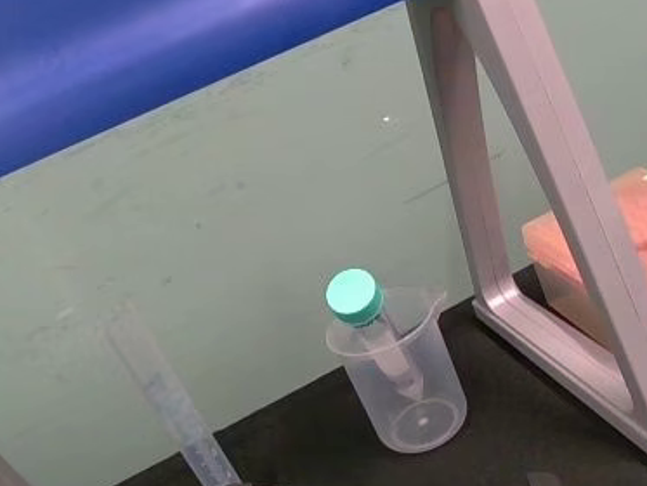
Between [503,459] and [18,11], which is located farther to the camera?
[503,459]

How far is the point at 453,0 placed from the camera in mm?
269

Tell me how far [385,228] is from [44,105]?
49.7cm

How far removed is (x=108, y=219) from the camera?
658mm

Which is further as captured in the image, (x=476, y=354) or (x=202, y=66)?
(x=476, y=354)

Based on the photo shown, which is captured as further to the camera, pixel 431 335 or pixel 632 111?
pixel 632 111

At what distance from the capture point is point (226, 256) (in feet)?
2.264

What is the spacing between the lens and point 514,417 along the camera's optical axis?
32.9cm

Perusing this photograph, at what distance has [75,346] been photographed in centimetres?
70.0

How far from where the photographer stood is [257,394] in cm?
75.1

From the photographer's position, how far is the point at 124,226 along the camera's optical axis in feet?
2.174

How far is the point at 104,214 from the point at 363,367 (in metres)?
0.415

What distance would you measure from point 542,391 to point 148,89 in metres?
0.231

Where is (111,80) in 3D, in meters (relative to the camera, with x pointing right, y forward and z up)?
(-0.073, 0.243, 0.056)

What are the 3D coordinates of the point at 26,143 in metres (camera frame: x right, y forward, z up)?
(-0.103, 0.246, 0.035)

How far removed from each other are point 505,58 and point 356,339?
141mm

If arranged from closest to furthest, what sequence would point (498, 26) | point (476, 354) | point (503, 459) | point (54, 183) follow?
1. point (498, 26)
2. point (503, 459)
3. point (476, 354)
4. point (54, 183)

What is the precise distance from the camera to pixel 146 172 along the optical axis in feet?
2.119

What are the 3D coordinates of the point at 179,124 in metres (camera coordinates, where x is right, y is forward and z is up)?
(-0.130, 0.634, 0.108)

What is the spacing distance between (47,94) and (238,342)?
51.0cm

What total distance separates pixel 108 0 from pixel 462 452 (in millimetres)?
244

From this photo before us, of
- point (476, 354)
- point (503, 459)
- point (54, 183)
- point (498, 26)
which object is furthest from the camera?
point (54, 183)

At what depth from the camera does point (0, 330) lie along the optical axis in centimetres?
68.4
